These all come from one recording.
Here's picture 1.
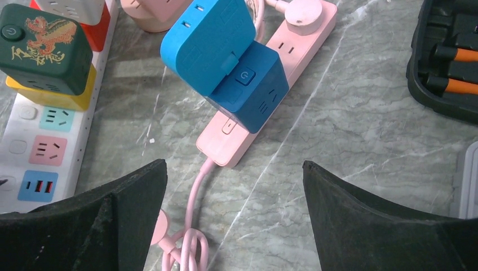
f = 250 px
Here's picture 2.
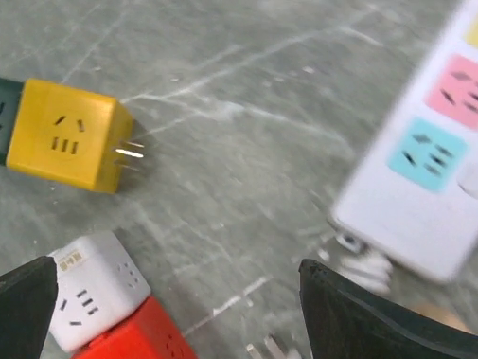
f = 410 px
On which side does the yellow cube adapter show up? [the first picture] left
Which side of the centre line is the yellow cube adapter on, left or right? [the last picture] left
